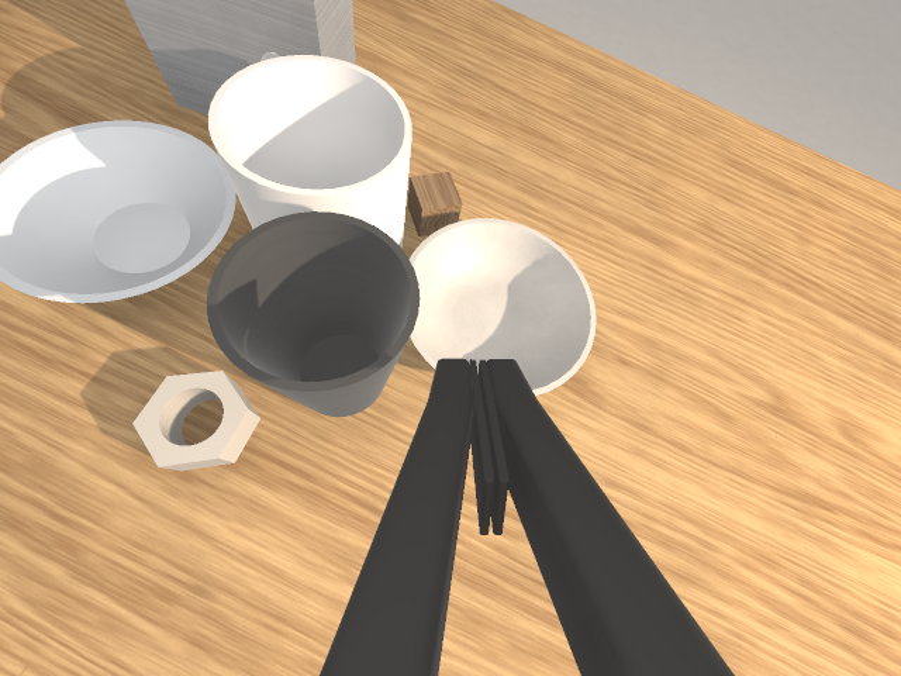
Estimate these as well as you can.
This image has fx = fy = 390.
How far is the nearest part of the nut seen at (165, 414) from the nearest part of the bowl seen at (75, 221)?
1.5 inches.
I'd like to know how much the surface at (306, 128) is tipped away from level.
90 degrees.
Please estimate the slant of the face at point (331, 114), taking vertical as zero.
0 degrees.
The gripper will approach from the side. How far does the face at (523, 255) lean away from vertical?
38 degrees.
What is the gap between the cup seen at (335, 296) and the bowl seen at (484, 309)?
0.3 inches.
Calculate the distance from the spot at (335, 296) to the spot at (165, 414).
3.5 inches.
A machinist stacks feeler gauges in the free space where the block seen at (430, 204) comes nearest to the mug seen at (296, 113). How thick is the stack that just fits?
0.4 inches.
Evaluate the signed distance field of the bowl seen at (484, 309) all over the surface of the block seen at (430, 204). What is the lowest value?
0.6 inches.
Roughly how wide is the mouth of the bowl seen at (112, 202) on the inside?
3.9 inches.
